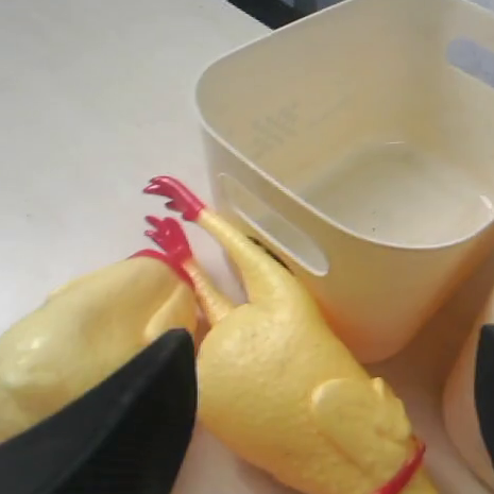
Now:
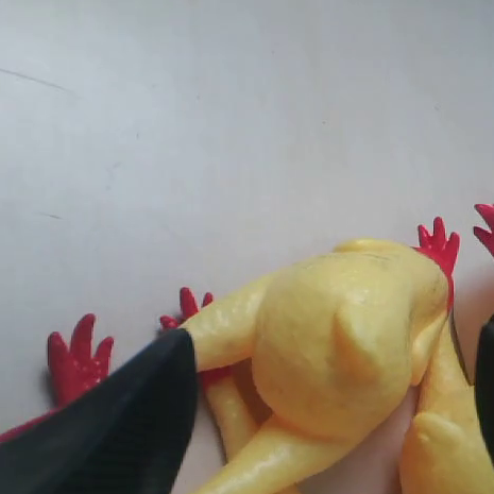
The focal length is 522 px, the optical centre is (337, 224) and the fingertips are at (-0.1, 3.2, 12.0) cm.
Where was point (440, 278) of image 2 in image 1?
[145, 268]
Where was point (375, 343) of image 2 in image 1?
[29, 374]
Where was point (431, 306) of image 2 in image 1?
[147, 292]
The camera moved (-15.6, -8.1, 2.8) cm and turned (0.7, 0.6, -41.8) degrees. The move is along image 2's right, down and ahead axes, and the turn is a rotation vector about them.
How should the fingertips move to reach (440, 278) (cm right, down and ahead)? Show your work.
Same point in image 1: (145, 268)
Lens distortion: small
Corrected for the turn = (145, 268) rotated by (-0.7, -0.6, 41.8) degrees = (157, 132)
Parallax in x = 157 - 440 = -283 px
Pixels from centre = 157 - 337 = -180 px
Depth = (focal length × move right - pixels from centre × move ahead) / parallax = (522 × (-15.6) - (-180) × 2.8) / (-283) = (-8143.2 - (-504)) / (-283) = -7639.2 / (-283) = 27.0 cm
Right of the camera = (x - centre x) × depth / focal length = (440 - 337) × 27.0 / 522 = 5.3 cm
Down from the camera = (y - centre y) × depth / focal length = (278 - 224) × 27.0 / 522 = 2.8 cm
From the fingertips = (right, down, depth) - fingertips = (5.3, 2.8, 27.0) - (-0.1, 3.2, 12.0) = (5.4, -0.4, 15.0) cm
If I closed now, would that point be between the fingertips? no
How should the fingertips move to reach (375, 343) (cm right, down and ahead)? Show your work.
Same point in image 1: (29, 374)
Lens distortion: small
Corrected for the turn = (29, 374) rotated by (-0.7, -0.6, 41.8) degrees = (-2, 134)
Parallax in x = -2 - 375 = -377 px
Pixels from centre = -2 - 337 = -339 px
Depth = (focal length × move right - pixels from centre × move ahead) / parallax = (522 × (-15.6) - (-339) × 2.8) / (-377) = (-8143.2 - (-949.2)) / (-377) = -7194 / (-377) = 19.1 cm
Right of the camera = (x - centre x) × depth / focal length = (375 - 337) × 19.1 / 522 = 1.4 cm
Down from the camera = (y - centre y) × depth / focal length = (343 - 224) × 19.1 / 522 = 4.4 cm
From the fingertips = (right, down, depth) - fingertips = (1.4, 4.4, 19.1) - (-0.1, 3.2, 12.0) = (1.5, 1.2, 7.1) cm
If I closed now, would that point be between the fingertips? no
